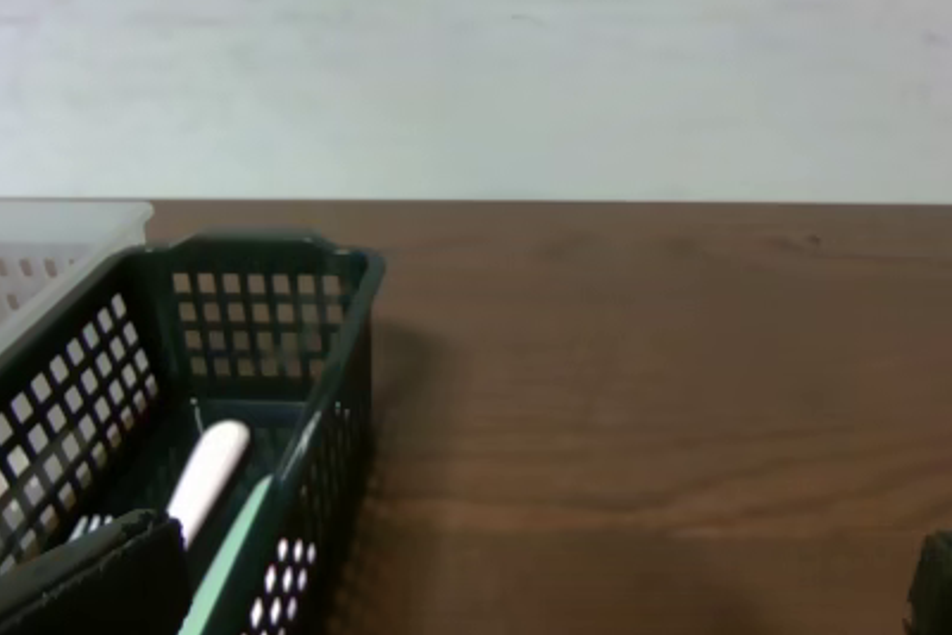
Input: How far should you strafe to line up with the black basket located at (208,331)? Measure in inches. A rough figure will do. Count right as positive.
Output: -6
Input: Determine if the end effector, advanced 4 inches along its pointing direction, would still be short of the black basket located at (208,331). Reply YES or NO.
Output: YES
